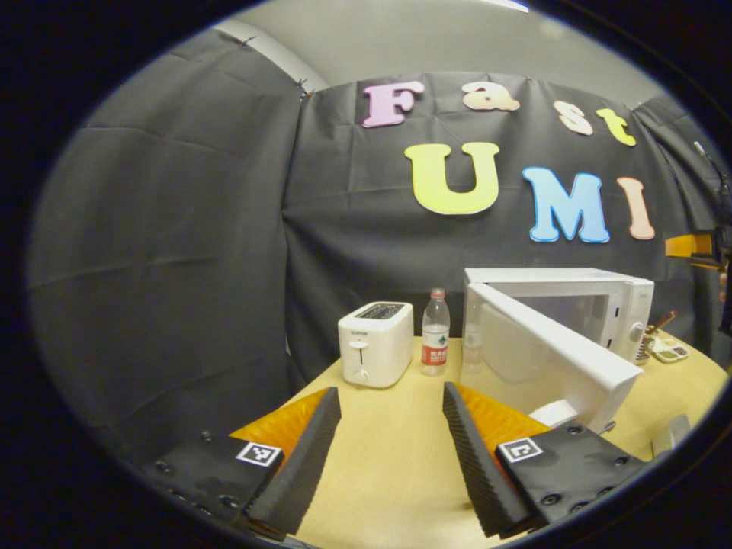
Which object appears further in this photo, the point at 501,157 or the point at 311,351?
the point at 311,351

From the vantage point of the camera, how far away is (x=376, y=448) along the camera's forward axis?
30.0cm

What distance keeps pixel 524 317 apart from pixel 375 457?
321 mm

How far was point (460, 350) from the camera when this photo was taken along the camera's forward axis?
0.668 metres

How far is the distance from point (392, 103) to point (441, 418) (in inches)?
50.50

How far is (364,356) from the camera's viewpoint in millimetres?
487

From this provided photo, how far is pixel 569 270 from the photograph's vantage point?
515 millimetres

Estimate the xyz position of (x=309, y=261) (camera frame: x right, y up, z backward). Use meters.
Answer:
(-0.212, 0.056, -0.887)

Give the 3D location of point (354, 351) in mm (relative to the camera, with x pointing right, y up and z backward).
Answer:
(-26, -183, -492)

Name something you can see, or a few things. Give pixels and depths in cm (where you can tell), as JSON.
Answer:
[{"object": "toaster", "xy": [375, 343], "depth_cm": 47.7}, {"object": "table", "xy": [389, 457], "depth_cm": 27.4}, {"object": "bottle", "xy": [435, 332], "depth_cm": 53.6}, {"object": "microwave oven", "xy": [602, 293]}]

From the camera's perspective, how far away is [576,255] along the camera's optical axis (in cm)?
62.2

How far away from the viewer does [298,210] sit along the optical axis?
0.880 m

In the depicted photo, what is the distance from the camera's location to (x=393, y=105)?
0.841 m

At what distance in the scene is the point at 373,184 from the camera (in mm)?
822

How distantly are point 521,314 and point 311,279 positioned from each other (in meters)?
0.773

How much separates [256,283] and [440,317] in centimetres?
59.9

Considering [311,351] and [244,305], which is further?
[311,351]

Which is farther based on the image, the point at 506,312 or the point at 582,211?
the point at 582,211
